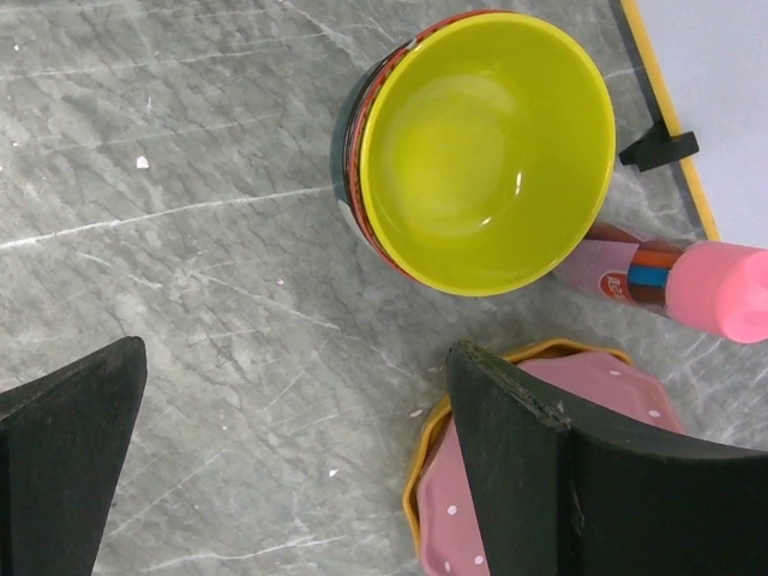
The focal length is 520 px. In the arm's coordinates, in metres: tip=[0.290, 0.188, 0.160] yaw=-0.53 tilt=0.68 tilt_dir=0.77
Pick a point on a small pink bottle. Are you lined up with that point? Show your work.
Small pink bottle: at (731, 291)
Spot straight below the gripper: (251, 261)
Error right in the image ≈ 0.194 m
Error up in the image ≈ 0.000 m
Image right, in the arm's axes = (cos(yaw), sin(yaw)) = (cos(-0.53), sin(-0.53)) = (0.863, -0.506)
Image up, in the arm's axes = (-sin(yaw), cos(yaw)) = (0.506, 0.863)
Move = error right × image right + error up × image up = 0.194 × (0.863, -0.506) + 0.000 × (0.506, 0.863) = (0.167, -0.098) m
Target = tip + move = (0.290, 0.188) + (0.167, -0.098) = (0.457, 0.090) m
Distance to move = √(0.167² + (-0.098)²) = 0.194 m
Lined up (within 0.02 m)? 0.194 ≥ 0.02, so no
